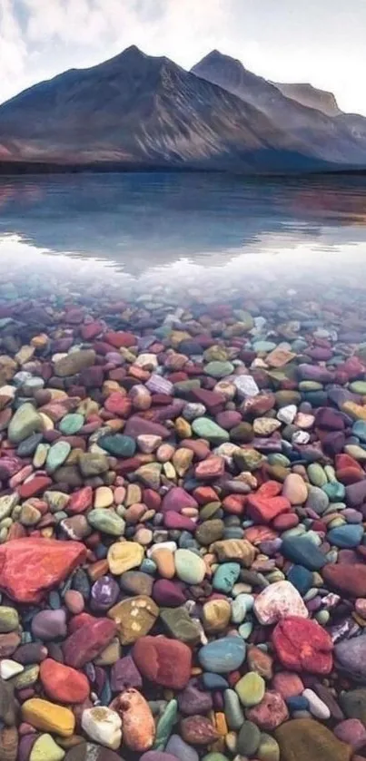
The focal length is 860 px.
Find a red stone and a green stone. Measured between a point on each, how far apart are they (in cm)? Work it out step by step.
Red stone: pixel (302, 645), depth ≈ 134.5 cm
Green stone: pixel (165, 725), depth ≈ 125.8 cm
Difference in the image plane ≈ 23.1 cm
Depth difference = 134.5 − 125.8 = 8.7 cm
Total distance = √(difference in the image plane² + depth difference²) = √(23.1² + 8.7²) = 24.7 cm
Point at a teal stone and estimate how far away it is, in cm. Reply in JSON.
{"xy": [222, 655], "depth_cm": 133.6}
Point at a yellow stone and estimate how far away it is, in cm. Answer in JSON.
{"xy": [48, 717], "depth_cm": 125.1}
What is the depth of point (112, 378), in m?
2.045
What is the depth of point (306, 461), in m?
1.751
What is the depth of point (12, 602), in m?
1.417
